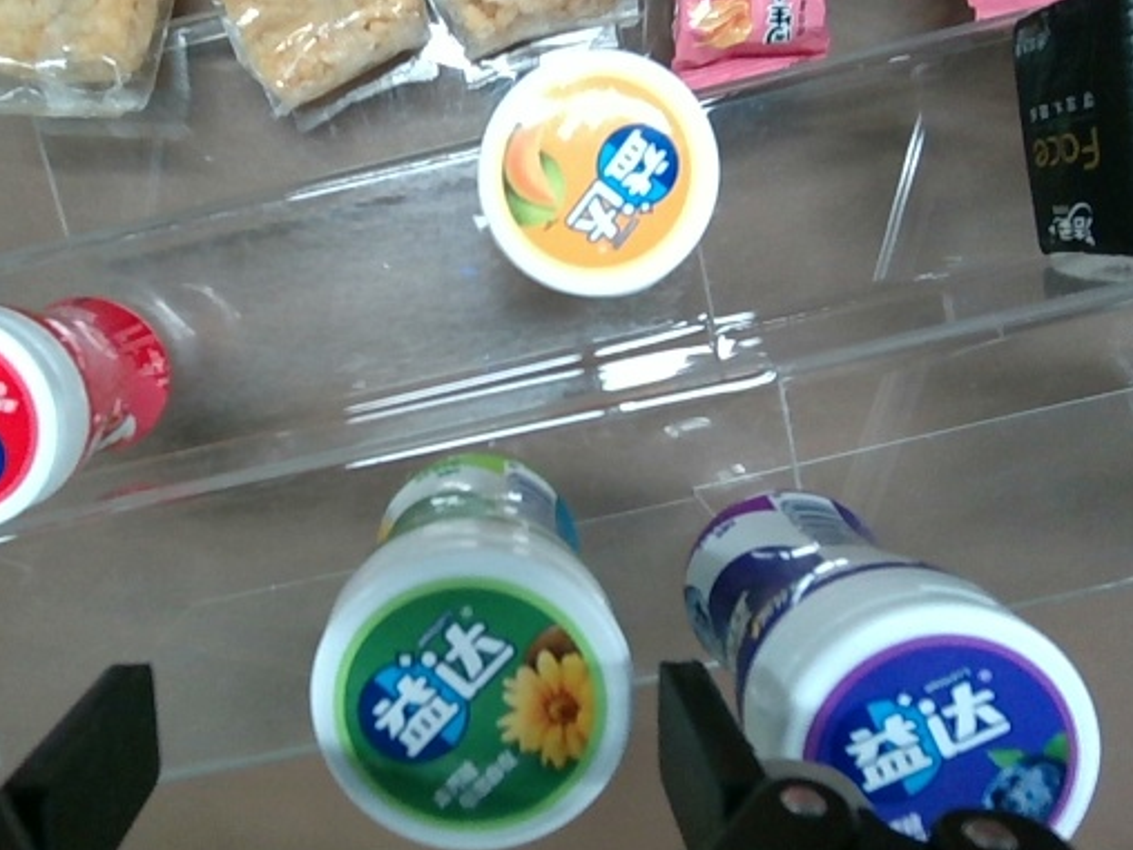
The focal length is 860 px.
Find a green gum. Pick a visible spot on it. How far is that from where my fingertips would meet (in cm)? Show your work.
Where the fingertips would meet: at (415, 671), depth ≈ 15.5 cm
Green gum: at (469, 681), depth ≈ 14.1 cm
Ahead = object depth - fingertip depth = 14.1 - 15.5 = -1.4 cm
Right of the fingertips ≈ 1.0 cm
Down from the fingertips ≈ -0.3 cm
Distance = sqrt(ahead^2 + right^2 + down^2) = sqrt((-1.4)^2 + 1.0^2 + (-0.3)^2) = 1.7 cm
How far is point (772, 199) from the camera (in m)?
0.357
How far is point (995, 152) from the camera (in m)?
0.352
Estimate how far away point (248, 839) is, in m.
0.399
